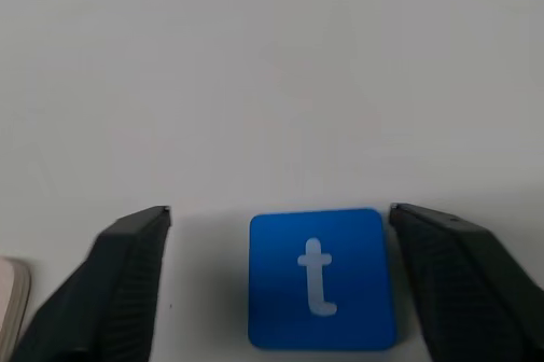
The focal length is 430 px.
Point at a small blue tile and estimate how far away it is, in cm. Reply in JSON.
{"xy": [319, 276], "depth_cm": 10.5}
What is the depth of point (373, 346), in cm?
9.6
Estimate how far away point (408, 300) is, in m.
0.10
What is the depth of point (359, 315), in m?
0.10
